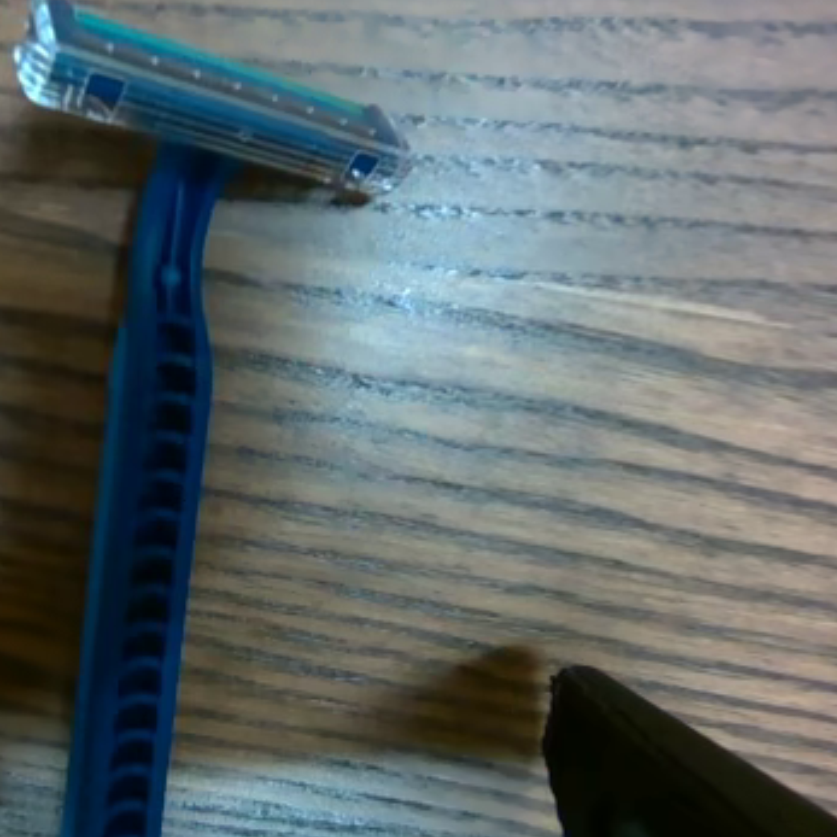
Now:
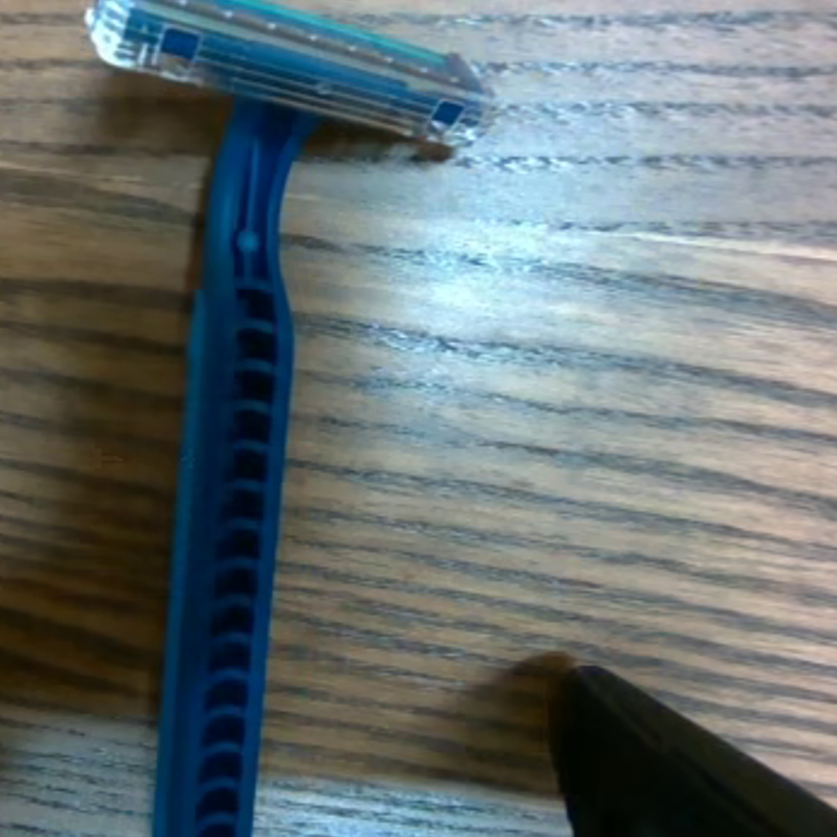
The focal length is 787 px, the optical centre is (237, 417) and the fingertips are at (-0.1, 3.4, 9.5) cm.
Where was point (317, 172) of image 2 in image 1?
[240, 210]
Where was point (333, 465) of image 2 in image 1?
[249, 495]
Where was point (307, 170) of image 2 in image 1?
[231, 208]
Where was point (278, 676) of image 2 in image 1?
[190, 699]
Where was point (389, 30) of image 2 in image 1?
[313, 79]
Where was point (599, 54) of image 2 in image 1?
[509, 113]
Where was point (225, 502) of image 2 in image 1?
[141, 530]
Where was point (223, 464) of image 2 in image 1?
[140, 492]
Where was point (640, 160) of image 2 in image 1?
[544, 214]
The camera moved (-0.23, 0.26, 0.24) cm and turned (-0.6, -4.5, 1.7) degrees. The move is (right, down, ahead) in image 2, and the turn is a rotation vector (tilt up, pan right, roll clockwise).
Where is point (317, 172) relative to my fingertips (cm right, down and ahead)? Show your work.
Match in image 1: (240, 210)
Lens distortion: small
With the camera's turn undone = (240, 210) rotated by (0.6, 4.5, -1.7) degrees = (296, 200)
Disparity in y = 200 − 172 = 28 px
Pixels from centre = 200 − 417 = -217 px
Depth = (focal length × move down − pixels from centre × move ahead) / disparity = (787 × 0.26 − (-217) × 0.24) / 28 = (204.62 − (-52.08)) / 28 = 256.7 / 28 = 9.2 cm
Right of the camera = (x − centre x) × depth / focal length = (317 − 237) × 9.2 / 787 = 0.9 cm
Down from the camera = (y − centre y) × depth / focal length = (172 − 417) × 9.2 / 787 = -2.9 cm
From the fingertips = (right, down, depth) − fingertips = (0.9, -2.9, 9.2) − (-0.1, 3.4, 9.5) = (1.0, -6.3, -0.3) cm
Between the fingers? no
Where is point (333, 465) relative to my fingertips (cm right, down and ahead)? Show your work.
Match in image 1: (249, 495)
Lens distortion: small
With the camera's turn undone = (249, 495) rotated by (0.6, 4.5, -1.7) degrees = (313, 486)
Disparity in y = 486 − 465 = 21 px
Pixels from centre = 486 − 417 = 69 px
Depth = (focal length × move down − pixels from centre × move ahead) / disparity = (787 × 0.26 − 69 × 0.24) / 21 = (204.62 − 16.56) / 21 = 188.06 / 21 = 9.0 cm
Right of the camera = (x − centre x) × depth / focal length = (333 − 237) × 9.0 / 787 = 1.1 cm
Down from the camera = (y − centre y) × depth / focal length = (465 − 417) × 9.0 / 787 = 0.5 cm
From the fingertips = (right, down, depth) − fingertips = (1.1, 0.5, 9.0) − (-0.1, 3.4, 9.5) = (1.2, -2.9, -0.5) cm
Between the fingers? no
